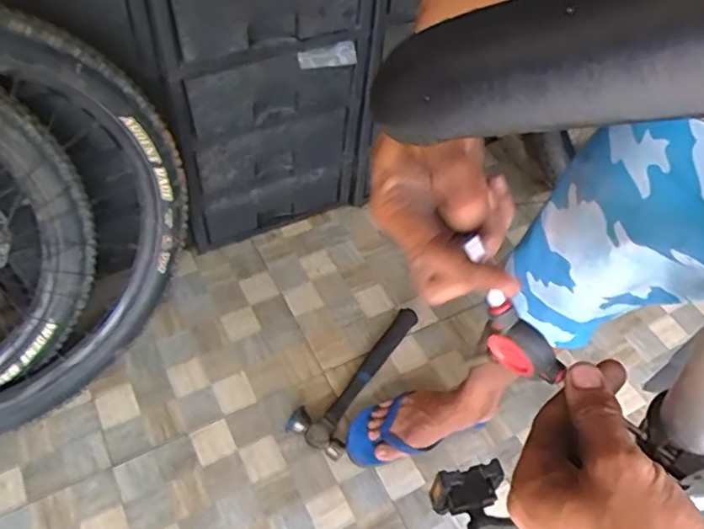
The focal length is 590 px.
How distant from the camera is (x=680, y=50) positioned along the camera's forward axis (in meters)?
0.134

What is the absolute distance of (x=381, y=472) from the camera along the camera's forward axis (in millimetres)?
1014

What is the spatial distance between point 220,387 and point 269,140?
1.547 ft

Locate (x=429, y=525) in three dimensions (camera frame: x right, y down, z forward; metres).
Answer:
(0.128, 0.432, 0.983)

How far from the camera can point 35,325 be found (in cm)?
98.8

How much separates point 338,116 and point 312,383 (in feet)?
1.715

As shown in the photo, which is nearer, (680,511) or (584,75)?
(584,75)

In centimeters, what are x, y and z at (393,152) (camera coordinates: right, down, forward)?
(2.3, -6.2, 32.8)

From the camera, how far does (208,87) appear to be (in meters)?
0.976

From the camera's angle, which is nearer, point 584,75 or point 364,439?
point 584,75

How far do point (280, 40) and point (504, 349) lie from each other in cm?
79.2

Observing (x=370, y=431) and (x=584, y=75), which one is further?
(x=370, y=431)

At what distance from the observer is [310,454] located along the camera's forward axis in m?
1.033

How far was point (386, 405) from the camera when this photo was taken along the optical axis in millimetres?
1086

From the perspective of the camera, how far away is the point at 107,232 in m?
1.108

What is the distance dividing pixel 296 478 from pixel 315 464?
40 millimetres

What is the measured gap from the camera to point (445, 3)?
0.368 metres

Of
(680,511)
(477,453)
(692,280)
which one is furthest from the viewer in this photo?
(477,453)

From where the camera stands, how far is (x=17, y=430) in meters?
0.988

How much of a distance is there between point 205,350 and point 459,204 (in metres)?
0.939

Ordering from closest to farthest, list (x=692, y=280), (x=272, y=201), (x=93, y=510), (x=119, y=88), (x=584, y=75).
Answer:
(x=584, y=75) → (x=692, y=280) → (x=119, y=88) → (x=93, y=510) → (x=272, y=201)

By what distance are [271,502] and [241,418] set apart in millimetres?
158

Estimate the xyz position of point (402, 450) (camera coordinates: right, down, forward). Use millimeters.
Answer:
(88, 320, 1021)
